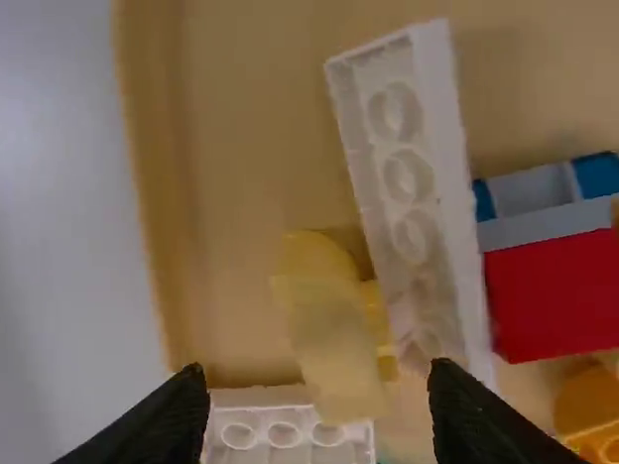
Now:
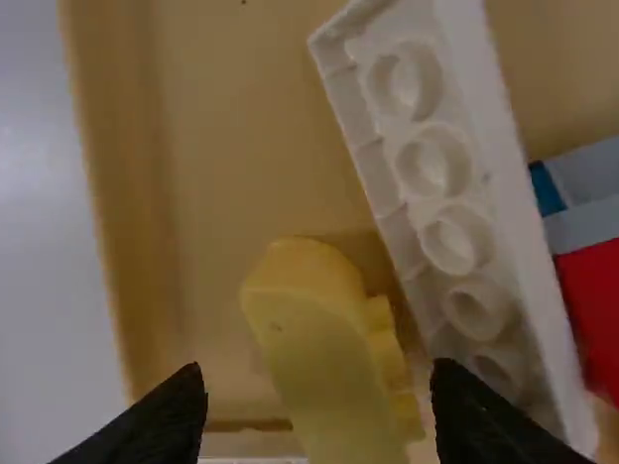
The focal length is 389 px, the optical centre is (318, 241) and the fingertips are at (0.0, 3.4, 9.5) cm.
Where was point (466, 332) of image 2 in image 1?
[416, 306]
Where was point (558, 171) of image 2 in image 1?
[496, 188]
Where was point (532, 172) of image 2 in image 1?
[475, 189]
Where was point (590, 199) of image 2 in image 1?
[515, 214]
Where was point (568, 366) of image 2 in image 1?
[480, 332]
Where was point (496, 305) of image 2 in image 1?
[437, 288]
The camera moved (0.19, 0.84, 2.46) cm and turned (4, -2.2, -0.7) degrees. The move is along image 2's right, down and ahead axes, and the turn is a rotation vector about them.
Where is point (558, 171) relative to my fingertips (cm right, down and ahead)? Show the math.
In image 1: (496, 188)
Lens distortion: small
Corrected for the turn = (496, 188) rotated by (-4, 2.2, 0.7) degrees = (514, 217)
Shift in y = 217 - 171 = 46 px
Pixels from centre = 217 - 241 = -24 px
Depth = (focal length * move down - pixels from centre * move ahead) / shift = (389 * 0.84 - (-24) * 2.46) / 46 = (326.76 - (-59.04)) / 46 = 385.8 / 46 = 8.4 cm
Right of the camera = (x - centre x) * depth / focal length = (558 - 318) * 8.4 / 389 = 5.2 cm
Down from the camera = (y - centre y) * depth / focal length = (171 - 241) * 8.4 / 389 = -1.5 cm
Offset = (right, down, depth) - fingertips = (5.2, -1.5, 8.4) - (0.0, 3.4, 9.5) = (5.2, -4.9, -1.1) cm
Between the fingers? no
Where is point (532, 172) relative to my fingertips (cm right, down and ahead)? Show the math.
In image 1: (475, 189)
Lens distortion: small
Corrected for the turn = (475, 189) rotated by (-4, 2.2, 0.7) degrees = (492, 218)
Shift in y = 218 - 172 = 46 px
Pixels from centre = 218 - 241 = -23 px
Depth = (focal length * move down - pixels from centre * move ahead) / shift = (389 * 0.84 - (-23) * 2.46) / 46 = (326.76 - (-56.58)) / 46 = 383.34 / 46 = 8.3 cm
Right of the camera = (x - centre x) * depth / focal length = (532 - 318) * 8.3 / 389 = 4.6 cm
Down from the camera = (y - centre y) * depth / focal length = (172 - 241) * 8.3 / 389 = -1.5 cm
Offset = (right, down, depth) - fingertips = (4.6, -1.5, 8.3) - (0.0, 3.4, 9.5) = (4.6, -4.9, -1.2) cm
Between the fingers? no
